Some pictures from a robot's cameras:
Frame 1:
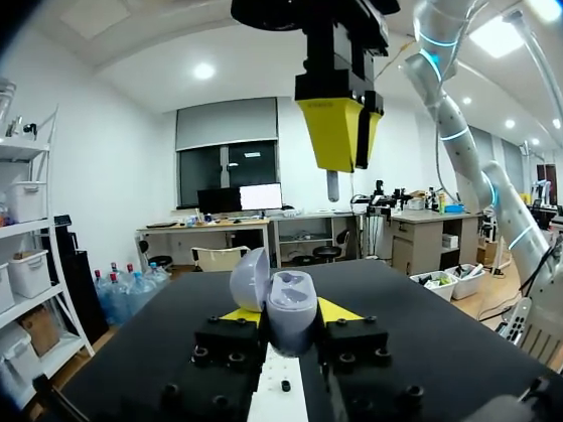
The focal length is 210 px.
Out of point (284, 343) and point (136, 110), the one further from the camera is point (136, 110).
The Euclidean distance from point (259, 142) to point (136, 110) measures one hundred ninety centimetres.
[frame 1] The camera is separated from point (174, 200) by two hundred ninety-seven centimetres.
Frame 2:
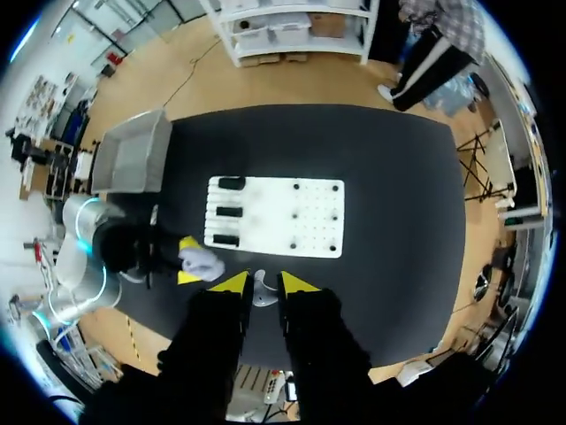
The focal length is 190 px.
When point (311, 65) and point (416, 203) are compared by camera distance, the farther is point (311, 65).
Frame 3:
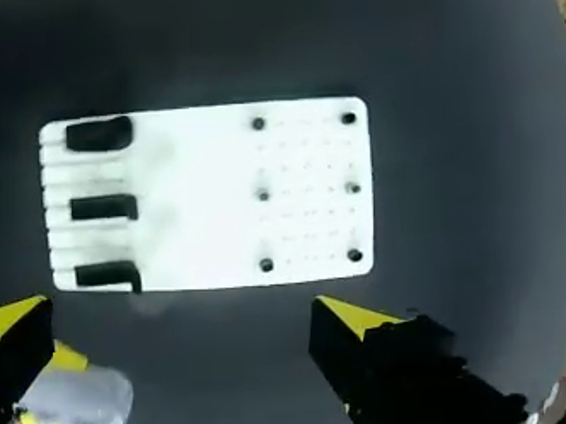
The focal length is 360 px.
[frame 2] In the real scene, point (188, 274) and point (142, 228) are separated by ten centimetres, point to point.
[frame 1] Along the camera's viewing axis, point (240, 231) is two hundred fifty-five centimetres out.
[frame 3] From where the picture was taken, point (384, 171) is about thirty-three centimetres away.
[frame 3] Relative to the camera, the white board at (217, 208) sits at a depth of thirty centimetres.
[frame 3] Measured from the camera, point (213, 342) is thirty-two centimetres away.
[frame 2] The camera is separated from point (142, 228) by twenty-two centimetres.
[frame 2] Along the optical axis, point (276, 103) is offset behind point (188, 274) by one hundred four centimetres.
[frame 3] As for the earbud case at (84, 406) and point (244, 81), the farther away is point (244, 81).
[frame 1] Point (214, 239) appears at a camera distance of two hundred ninety-one centimetres.
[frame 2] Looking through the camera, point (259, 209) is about thirty-nine centimetres away.
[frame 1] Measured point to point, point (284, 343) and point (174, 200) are three hundred thirty-two centimetres apart.
